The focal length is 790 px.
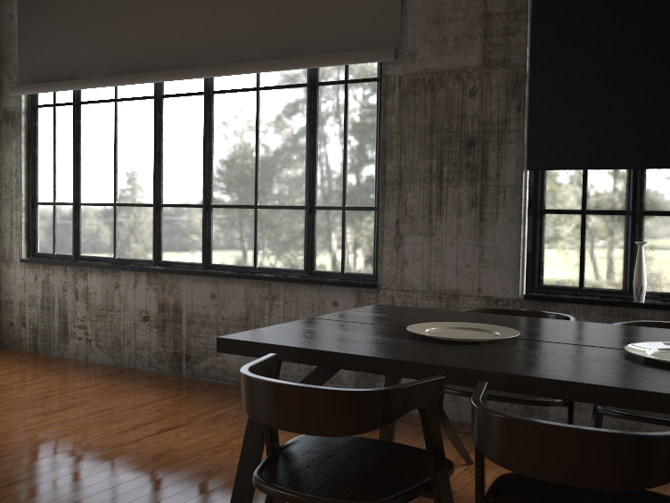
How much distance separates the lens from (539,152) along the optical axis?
565 centimetres

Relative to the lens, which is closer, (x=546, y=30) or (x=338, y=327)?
(x=338, y=327)

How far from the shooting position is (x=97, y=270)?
25.7ft

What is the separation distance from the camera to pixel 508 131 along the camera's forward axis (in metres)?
5.74

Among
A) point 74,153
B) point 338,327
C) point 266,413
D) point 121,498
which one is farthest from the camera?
point 74,153

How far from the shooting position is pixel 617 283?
18.1 ft

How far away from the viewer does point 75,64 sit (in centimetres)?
784

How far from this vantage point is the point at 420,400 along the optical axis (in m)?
2.78

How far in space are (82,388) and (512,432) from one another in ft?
17.2

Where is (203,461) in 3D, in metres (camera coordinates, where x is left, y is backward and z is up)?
(0.82, -4.91, -1.31)

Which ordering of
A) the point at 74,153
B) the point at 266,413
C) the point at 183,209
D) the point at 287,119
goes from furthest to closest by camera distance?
the point at 74,153
the point at 183,209
the point at 287,119
the point at 266,413

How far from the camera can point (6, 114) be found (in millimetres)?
8441

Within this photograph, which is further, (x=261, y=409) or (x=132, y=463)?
(x=132, y=463)

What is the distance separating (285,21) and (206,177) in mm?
1586

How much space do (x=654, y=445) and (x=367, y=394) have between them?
2.89 ft

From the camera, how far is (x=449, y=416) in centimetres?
605

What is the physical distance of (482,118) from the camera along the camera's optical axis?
19.1ft

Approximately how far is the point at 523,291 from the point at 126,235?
13.1 feet

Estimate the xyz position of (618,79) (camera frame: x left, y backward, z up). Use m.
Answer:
(-1.91, -5.38, 1.15)

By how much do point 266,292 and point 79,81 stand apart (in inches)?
115

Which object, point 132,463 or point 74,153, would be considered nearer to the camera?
point 132,463

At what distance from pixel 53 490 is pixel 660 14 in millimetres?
4759

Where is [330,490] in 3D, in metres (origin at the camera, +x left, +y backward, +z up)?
(0.02, -2.86, -0.86)
